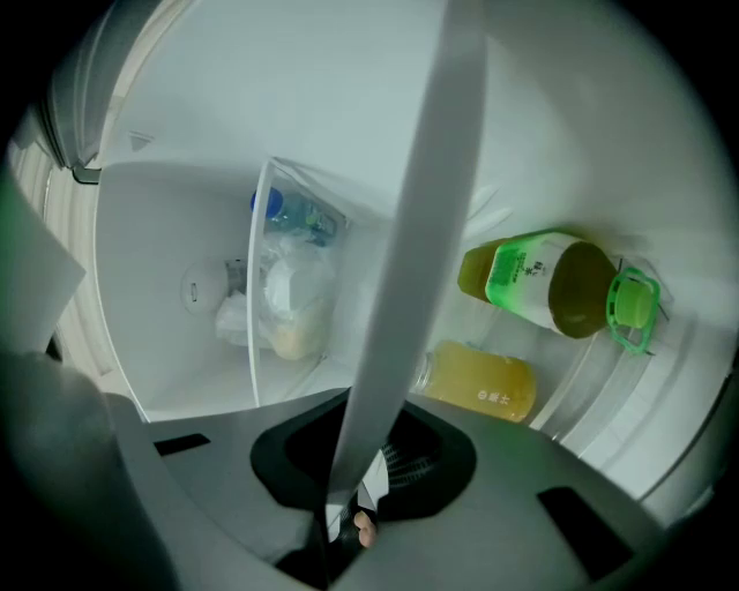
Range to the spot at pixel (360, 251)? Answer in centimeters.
42.6cm.
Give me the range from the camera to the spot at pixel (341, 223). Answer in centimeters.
36.6cm.
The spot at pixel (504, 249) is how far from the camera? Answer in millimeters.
176mm.
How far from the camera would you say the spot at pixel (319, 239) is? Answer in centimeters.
31.1cm.
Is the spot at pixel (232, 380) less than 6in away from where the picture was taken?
No.
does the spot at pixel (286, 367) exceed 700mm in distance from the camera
No.
